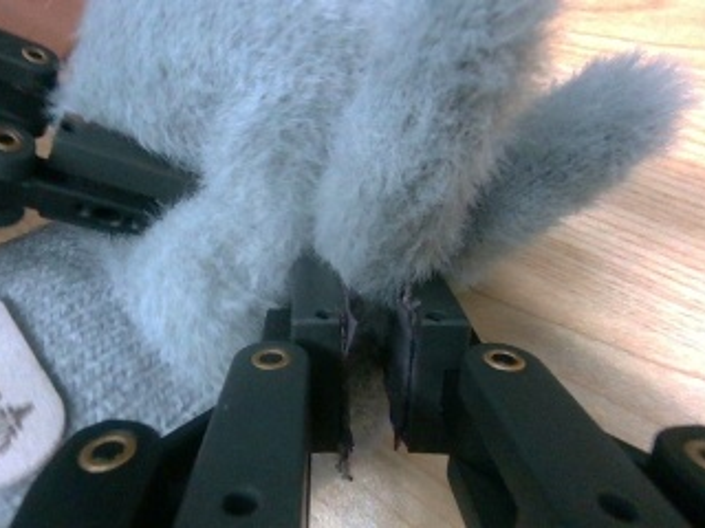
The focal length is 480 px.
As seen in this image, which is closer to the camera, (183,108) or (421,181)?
(421,181)

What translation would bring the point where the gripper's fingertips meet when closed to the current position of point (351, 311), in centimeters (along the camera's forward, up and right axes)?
(-2.8, -0.2, 0.0)

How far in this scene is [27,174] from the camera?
0.294ft

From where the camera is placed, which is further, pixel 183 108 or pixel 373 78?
pixel 183 108

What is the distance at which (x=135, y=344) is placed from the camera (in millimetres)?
116

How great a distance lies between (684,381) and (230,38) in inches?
4.64

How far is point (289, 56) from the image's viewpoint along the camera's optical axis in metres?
0.083

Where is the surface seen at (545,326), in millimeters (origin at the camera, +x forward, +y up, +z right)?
(120, -15, 46)

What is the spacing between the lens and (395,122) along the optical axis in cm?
7.7

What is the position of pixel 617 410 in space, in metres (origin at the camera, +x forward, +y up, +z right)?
(0.110, -0.032, 0.058)

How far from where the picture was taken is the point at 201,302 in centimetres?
9.5

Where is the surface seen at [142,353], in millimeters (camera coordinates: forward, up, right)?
(115, -22, -52)

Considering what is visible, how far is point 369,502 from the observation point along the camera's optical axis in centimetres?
11.3

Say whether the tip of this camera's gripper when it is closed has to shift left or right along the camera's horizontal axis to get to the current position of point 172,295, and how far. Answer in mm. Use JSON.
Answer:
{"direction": "left", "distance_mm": 37}

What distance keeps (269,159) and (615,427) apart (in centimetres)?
9.5

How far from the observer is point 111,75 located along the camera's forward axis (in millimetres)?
98

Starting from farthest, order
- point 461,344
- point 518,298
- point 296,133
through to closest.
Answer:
point 518,298, point 296,133, point 461,344

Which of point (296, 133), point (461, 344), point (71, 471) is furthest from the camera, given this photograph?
point (296, 133)

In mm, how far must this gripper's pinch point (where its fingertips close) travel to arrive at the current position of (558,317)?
51

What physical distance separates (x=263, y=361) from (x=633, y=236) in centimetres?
10.1

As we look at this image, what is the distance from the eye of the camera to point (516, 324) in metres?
0.121

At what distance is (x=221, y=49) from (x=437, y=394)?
72 millimetres

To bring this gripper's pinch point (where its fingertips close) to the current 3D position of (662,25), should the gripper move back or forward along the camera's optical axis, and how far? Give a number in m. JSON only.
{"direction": "forward", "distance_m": 0.030}

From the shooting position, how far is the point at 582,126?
0.247ft

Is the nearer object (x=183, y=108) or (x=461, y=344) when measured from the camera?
(x=461, y=344)

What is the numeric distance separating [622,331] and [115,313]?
4.92 inches
